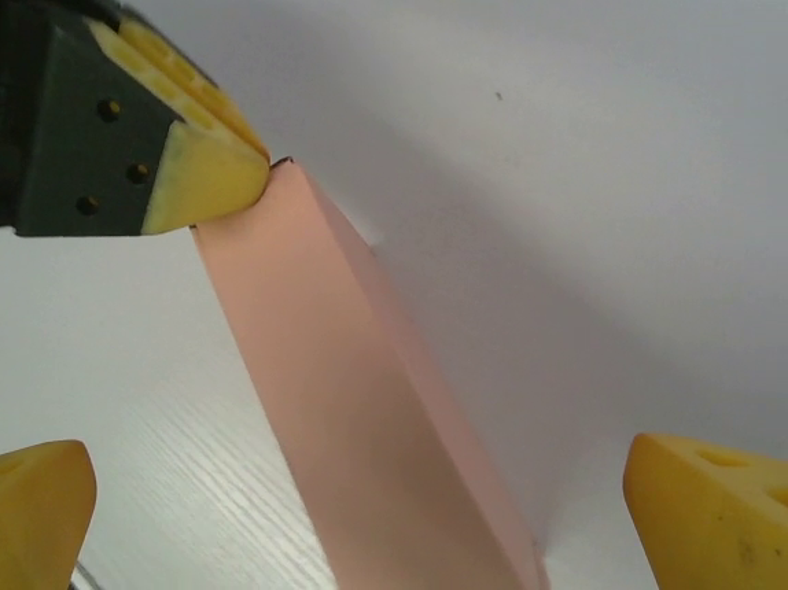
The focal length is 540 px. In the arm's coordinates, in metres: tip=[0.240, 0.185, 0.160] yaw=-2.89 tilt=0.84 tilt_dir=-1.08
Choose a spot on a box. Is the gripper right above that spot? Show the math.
Box: at (349, 384)
Spot straight below the gripper: (404, 461)
Offset right in the image ≈ -0.015 m
Offset up in the image ≈ 0.019 m
Image right, in the arm's axes = (cos(yaw), sin(yaw)) = (cos(-2.89), sin(-2.89)) = (-0.969, -0.249)
Image up, in the arm's axes = (-sin(yaw), cos(yaw)) = (0.249, -0.969)
Move = offset right * image right + offset up * image up = -0.015 * (-0.969, -0.249) + 0.019 * (0.249, -0.969) = (0.019, -0.015) m
New position = tip + move = (0.240, 0.185) + (0.019, -0.015) = (0.259, 0.170) m
Distance to move = sqrt(0.019^2 + (-0.015)^2) = 0.024 m
Lined up (within 0.02 m)? 0.024 >= 0.02, so no
